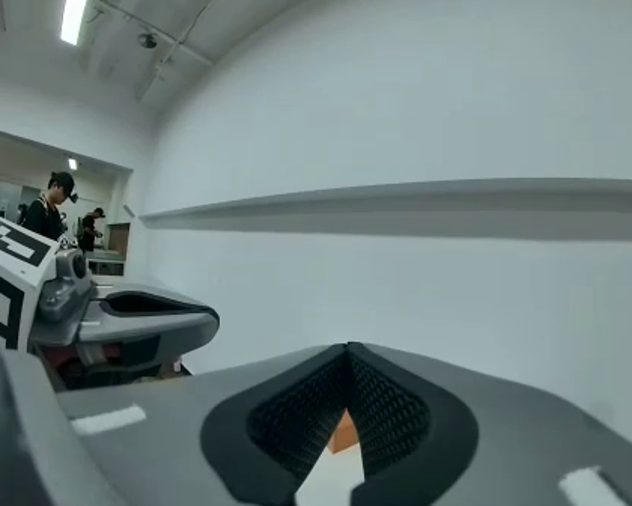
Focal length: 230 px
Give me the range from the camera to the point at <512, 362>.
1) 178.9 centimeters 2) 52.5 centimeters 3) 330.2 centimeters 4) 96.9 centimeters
2
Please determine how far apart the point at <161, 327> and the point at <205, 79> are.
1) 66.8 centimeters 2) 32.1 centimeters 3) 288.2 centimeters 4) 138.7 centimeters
3
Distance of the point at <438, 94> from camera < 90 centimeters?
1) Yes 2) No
1
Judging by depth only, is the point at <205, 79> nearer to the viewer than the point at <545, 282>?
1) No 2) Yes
1
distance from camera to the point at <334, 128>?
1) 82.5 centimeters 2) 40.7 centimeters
1
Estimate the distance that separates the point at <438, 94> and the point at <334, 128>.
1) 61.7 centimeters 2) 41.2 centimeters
2
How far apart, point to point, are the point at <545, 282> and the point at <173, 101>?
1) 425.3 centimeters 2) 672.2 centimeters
1
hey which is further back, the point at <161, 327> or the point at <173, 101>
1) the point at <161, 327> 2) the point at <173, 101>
2
